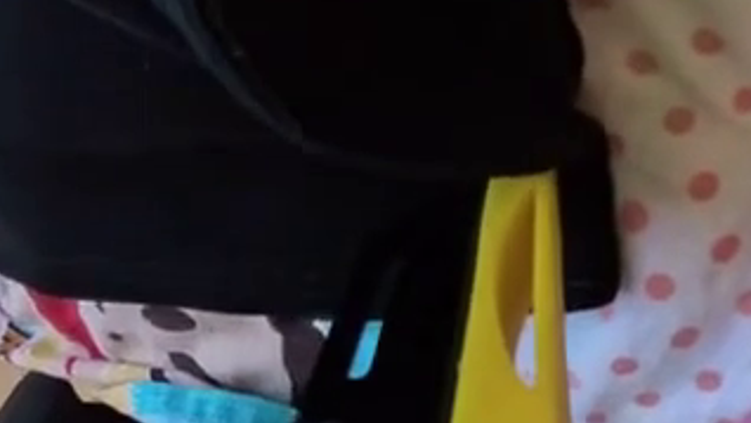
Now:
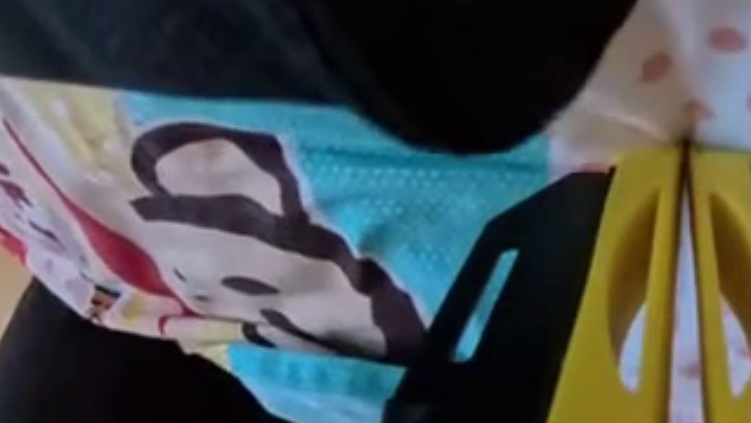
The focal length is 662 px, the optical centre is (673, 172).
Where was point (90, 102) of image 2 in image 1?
hidden
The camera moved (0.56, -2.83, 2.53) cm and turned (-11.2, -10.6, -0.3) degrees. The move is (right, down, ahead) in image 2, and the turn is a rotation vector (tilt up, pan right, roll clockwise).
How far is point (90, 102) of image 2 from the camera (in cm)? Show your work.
Match in image 1: hidden, so can't triangulate
Estimated depth: about 12.2 cm
